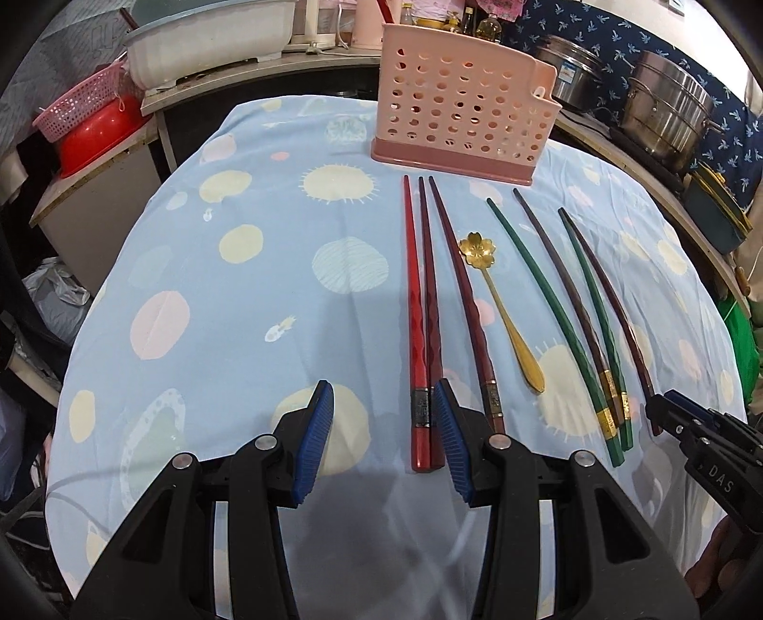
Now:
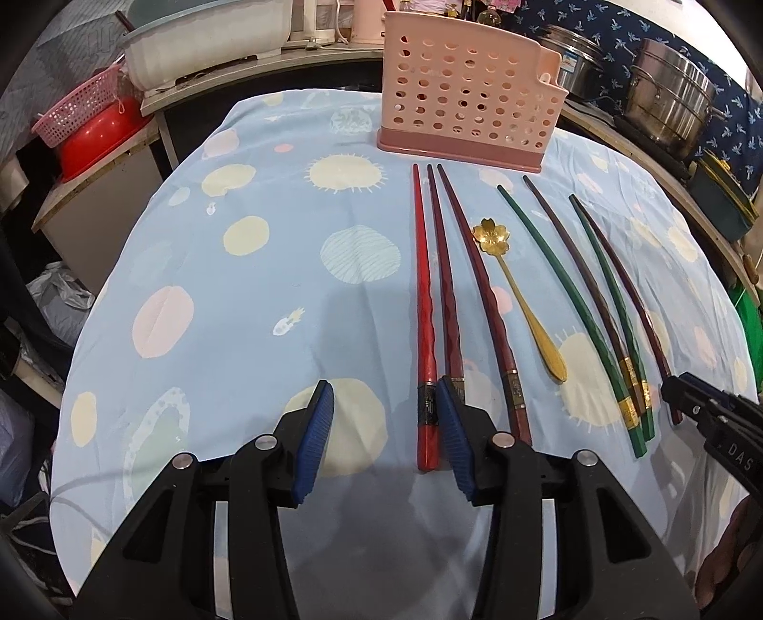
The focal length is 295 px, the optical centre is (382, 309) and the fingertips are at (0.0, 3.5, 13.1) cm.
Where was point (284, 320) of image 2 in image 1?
[276, 327]
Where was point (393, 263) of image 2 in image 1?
[381, 274]
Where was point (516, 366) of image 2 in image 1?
[495, 376]
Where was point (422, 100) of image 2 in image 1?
[416, 113]
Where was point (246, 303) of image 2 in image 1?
[240, 310]
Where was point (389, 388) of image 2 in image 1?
[373, 394]
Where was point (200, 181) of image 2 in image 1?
[197, 186]
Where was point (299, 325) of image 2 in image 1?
[290, 332]
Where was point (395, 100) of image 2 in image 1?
[390, 112]
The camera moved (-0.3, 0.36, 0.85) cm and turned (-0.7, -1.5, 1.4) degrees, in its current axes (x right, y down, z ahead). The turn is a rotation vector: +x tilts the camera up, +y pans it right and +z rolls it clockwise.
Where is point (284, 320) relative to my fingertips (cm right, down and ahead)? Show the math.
Match in image 1: (276, 327)
Lens distortion: small
With the camera's turn undone = (276, 327) rotated by (0.7, 1.5, -1.4) degrees = (285, 326)
Disparity in y = 326 − 320 = 6 px, too small to triangulate
Depth by eye ≈ 14.7 cm
Right of the camera ≈ -5.1 cm
Down from the camera ≈ 0.5 cm
Offset = (right, down, depth) − fingertips = (-5.1, 0.5, 14.7) − (0.0, 3.5, 13.1) = (-5.1, -3.0, 1.6) cm
Between the fingers? no
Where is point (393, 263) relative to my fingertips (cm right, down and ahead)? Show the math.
Match in image 1: (381, 274)
Lens distortion: small
With the camera's turn undone = (381, 274) rotated by (0.7, 1.5, -1.4) degrees = (388, 270)
Disparity in y = 270 − 263 = 7 px, too small to triangulate
Depth by eye ≈ 17.4 cm
Right of the camera = (x − centre x) × depth ÷ focal length = (393 − 382) × 17.4 ÷ 295 = 0.6 cm
Down from the camera = (y − centre y) × depth ÷ focal length = (263 − 309) × 17.4 ÷ 295 = -2.7 cm
Offset = (right, down, depth) − fingertips = (0.6, -2.7, 17.4) − (0.0, 3.5, 13.1) = (0.6, -6.2, 4.3) cm
Between the fingers? no
